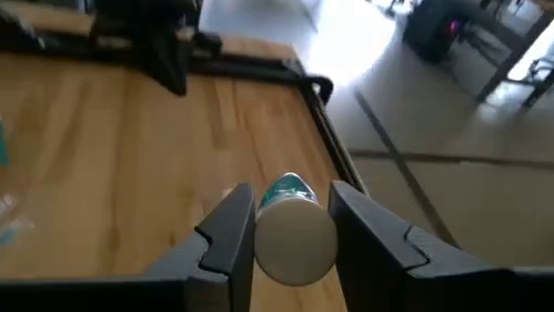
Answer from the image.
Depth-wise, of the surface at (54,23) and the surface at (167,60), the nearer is the surface at (167,60).
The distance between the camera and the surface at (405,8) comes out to 4.01 metres.
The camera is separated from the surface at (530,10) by 2.86 metres.
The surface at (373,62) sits 2.94 metres from the camera.
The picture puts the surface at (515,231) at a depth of 1.99 metres.
